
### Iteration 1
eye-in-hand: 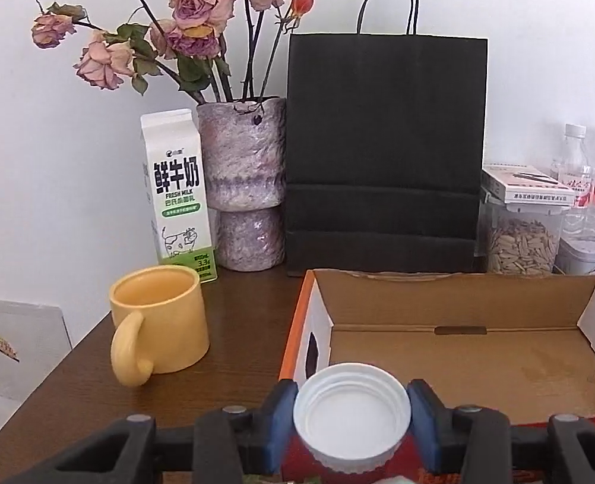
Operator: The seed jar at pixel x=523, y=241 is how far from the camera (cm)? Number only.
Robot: 53.4
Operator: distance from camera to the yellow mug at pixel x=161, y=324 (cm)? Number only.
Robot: 39.1
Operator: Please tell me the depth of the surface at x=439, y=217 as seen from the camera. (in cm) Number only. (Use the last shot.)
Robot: 55.4

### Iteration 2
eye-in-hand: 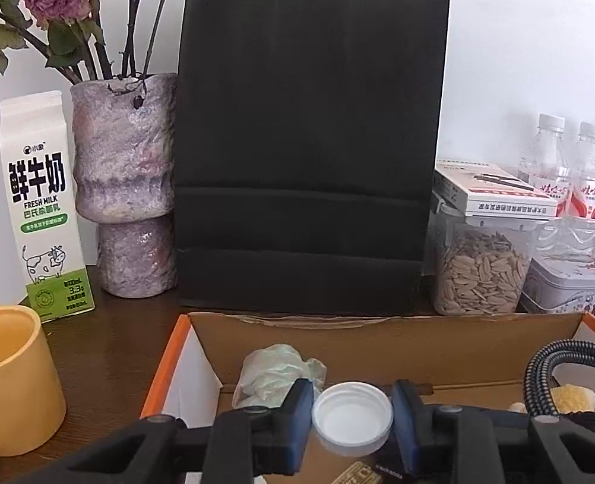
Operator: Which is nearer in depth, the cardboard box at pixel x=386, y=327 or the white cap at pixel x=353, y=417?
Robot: white cap
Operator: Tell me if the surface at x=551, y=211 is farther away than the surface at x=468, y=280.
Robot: No.
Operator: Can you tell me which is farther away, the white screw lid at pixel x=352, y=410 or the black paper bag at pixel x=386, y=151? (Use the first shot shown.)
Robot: black paper bag
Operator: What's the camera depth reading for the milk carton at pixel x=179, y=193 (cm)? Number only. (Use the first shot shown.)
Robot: 55.7
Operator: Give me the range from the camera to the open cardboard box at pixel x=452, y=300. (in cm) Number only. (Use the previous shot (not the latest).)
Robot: 44.3
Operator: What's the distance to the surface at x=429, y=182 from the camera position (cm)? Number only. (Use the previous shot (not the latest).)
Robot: 54.4
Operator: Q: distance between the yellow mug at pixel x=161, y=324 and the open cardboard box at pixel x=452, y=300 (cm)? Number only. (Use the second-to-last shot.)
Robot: 29.4
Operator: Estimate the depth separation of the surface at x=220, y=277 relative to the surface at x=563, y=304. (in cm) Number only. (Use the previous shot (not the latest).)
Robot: 19.9
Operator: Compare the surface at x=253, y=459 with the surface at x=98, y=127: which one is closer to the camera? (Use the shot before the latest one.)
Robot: surface at x=253, y=459
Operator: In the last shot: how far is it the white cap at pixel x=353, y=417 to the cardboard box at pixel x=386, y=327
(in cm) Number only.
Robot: 19.2
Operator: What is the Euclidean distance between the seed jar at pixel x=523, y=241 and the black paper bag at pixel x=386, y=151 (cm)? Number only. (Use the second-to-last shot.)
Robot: 21.6
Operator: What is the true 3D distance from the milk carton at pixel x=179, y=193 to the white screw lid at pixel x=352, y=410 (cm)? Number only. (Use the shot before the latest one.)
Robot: 46.7
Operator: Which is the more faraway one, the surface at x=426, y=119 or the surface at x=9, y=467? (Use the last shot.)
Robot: surface at x=426, y=119
